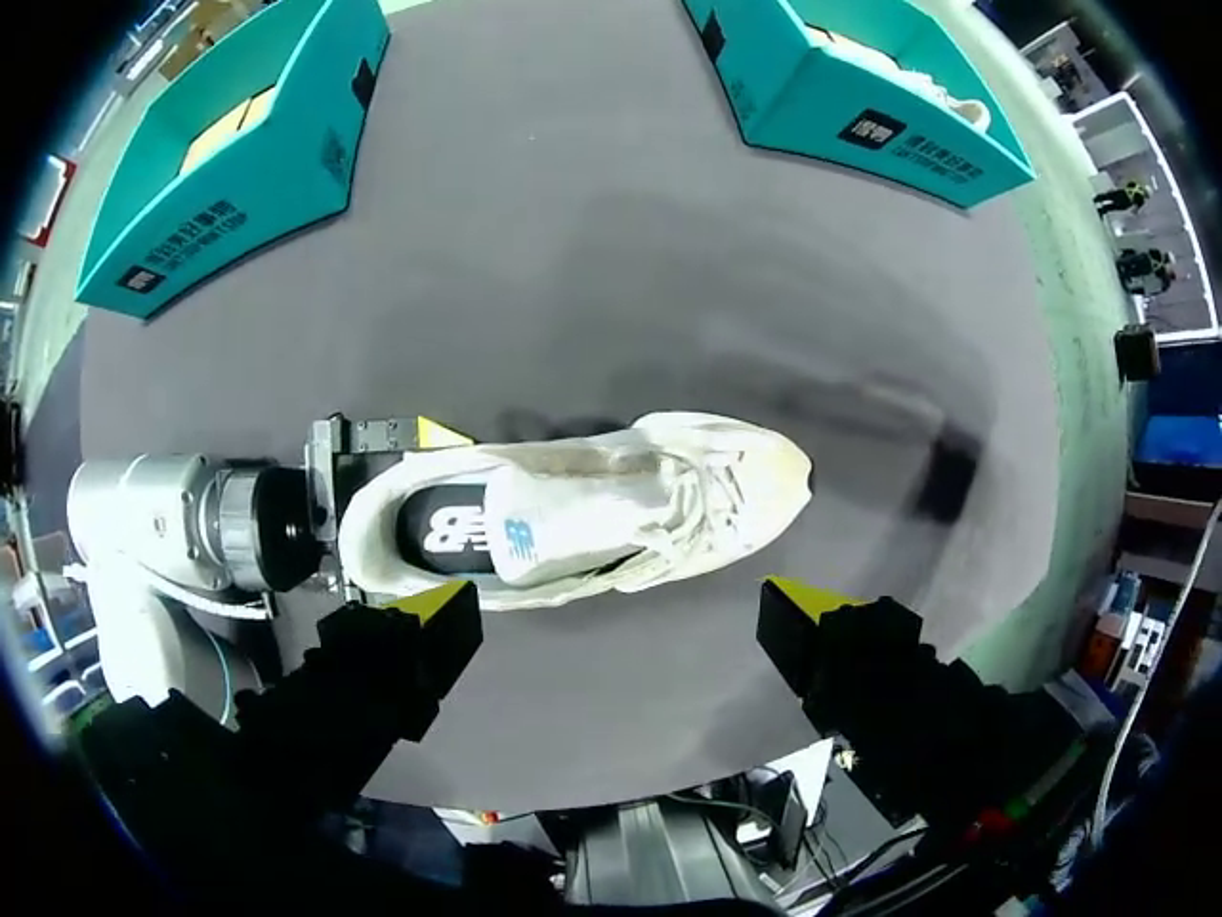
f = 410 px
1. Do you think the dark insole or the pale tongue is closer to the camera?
Pretty sure it's the pale tongue.
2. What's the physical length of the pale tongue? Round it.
8 cm end to end.
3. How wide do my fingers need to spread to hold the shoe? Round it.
8 cm wide.
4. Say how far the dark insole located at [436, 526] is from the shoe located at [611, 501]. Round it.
~11 cm
